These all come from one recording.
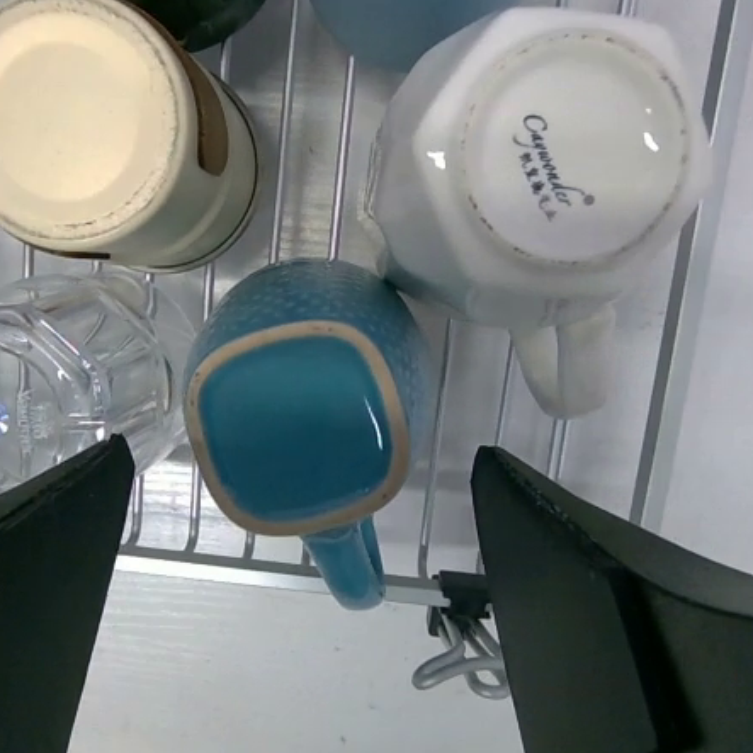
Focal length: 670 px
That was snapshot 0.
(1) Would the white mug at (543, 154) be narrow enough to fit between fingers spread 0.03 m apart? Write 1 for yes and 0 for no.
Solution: 0
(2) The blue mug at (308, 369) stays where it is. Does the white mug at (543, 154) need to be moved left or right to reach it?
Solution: Left
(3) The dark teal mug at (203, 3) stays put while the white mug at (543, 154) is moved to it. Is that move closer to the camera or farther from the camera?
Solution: Farther
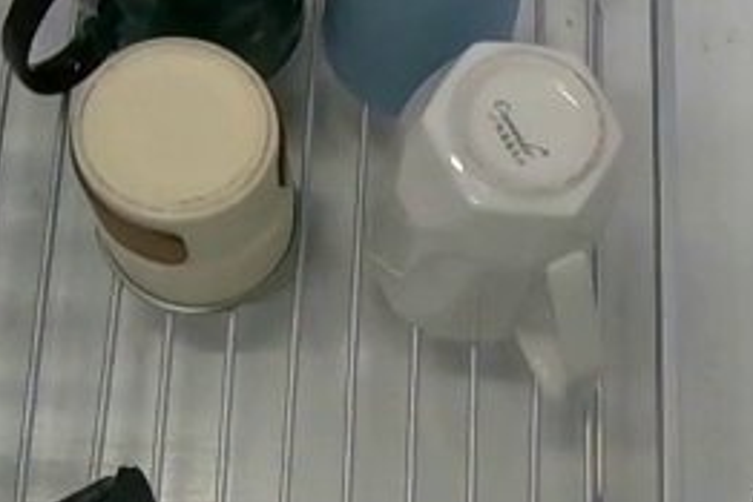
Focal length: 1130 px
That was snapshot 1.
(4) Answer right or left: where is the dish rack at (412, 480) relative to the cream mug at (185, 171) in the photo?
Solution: Right
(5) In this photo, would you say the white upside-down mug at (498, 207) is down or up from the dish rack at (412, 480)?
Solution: Up
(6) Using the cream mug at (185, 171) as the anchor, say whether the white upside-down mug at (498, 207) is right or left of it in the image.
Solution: Right
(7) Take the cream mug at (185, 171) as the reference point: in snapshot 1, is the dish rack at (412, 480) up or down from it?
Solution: Down
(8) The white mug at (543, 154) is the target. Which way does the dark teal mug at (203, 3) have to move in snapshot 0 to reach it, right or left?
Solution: Right
